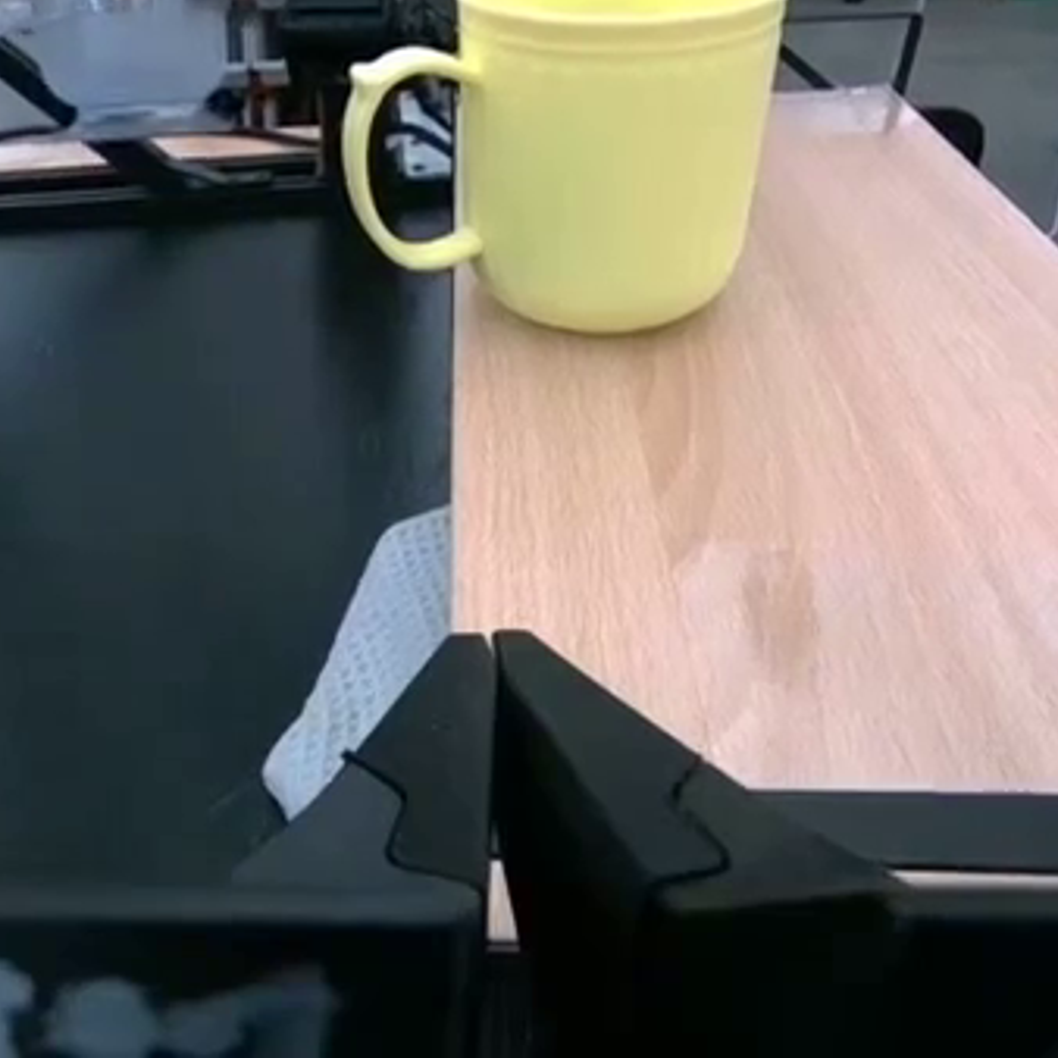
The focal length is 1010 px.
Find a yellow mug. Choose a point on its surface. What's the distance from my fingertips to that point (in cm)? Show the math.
Where the fingertips would meet: pixel (488, 667), depth ≈ 10.9 cm
Yellow mug: pixel (615, 61), depth ≈ 23.8 cm
Ahead = object depth - fingertip depth = 23.8 - 10.9 = 12.9 cm
Right of the fingertips ≈ 4.3 cm
Down from the fingertips ≈ -12.1 cm
Straight-line distance = √(ahead² + right² + down²) = √(12.9² + 4.3² + (-12.1)²) = 18.2 cm
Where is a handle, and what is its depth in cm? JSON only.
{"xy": [414, 61], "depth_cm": 26.0}
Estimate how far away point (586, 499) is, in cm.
23.9
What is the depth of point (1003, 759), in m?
0.173
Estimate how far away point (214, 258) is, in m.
0.676
